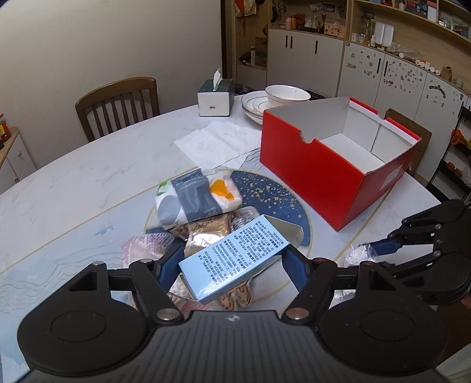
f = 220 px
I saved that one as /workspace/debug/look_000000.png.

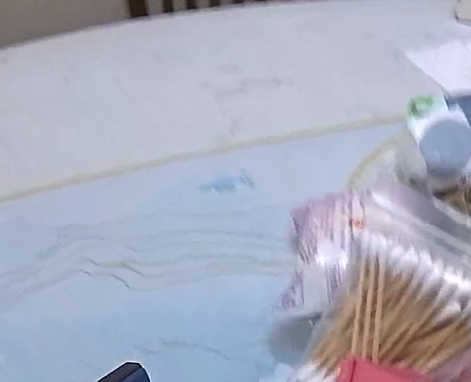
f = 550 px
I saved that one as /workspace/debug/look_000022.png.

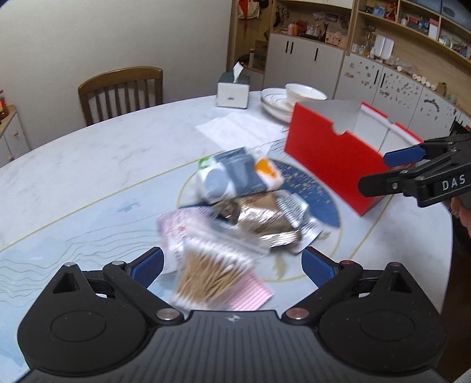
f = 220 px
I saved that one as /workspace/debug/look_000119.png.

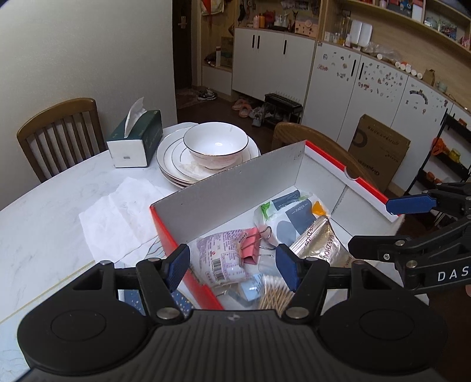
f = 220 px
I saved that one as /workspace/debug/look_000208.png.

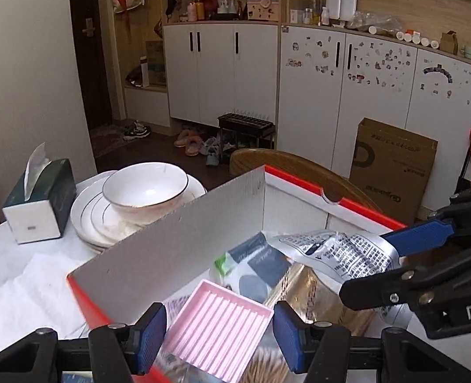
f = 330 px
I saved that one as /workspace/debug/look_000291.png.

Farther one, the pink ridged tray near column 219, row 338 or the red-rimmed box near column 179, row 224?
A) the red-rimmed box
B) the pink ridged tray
A
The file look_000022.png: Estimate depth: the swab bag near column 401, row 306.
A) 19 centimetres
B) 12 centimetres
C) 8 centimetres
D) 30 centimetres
A
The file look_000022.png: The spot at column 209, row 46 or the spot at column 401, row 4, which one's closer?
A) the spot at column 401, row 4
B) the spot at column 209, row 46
B
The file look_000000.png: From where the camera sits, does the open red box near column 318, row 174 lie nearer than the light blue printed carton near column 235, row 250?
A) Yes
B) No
B
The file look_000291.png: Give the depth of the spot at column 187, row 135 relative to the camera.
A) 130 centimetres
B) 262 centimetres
B
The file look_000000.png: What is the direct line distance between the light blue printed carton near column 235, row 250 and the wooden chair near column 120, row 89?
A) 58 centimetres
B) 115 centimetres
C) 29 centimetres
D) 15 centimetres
B
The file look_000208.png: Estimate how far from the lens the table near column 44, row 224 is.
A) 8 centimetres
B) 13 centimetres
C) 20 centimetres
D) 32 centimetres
D
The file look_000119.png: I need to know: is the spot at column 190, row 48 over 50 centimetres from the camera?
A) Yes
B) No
A
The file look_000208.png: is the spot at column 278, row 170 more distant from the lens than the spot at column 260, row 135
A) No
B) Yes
A
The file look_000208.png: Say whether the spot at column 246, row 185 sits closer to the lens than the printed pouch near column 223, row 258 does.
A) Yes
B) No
B
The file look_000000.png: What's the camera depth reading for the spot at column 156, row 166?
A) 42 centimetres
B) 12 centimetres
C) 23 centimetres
A
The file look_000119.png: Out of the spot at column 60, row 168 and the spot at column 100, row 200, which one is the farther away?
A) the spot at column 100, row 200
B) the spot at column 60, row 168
B
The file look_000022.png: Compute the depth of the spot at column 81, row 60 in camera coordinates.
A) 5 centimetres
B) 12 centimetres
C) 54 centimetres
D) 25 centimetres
C
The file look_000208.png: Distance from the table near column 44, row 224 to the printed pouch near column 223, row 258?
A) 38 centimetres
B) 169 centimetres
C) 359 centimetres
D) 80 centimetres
A
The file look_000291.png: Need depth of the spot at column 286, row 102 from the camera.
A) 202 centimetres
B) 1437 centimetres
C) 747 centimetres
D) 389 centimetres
A
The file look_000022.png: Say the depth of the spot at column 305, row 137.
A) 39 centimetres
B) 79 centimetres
A
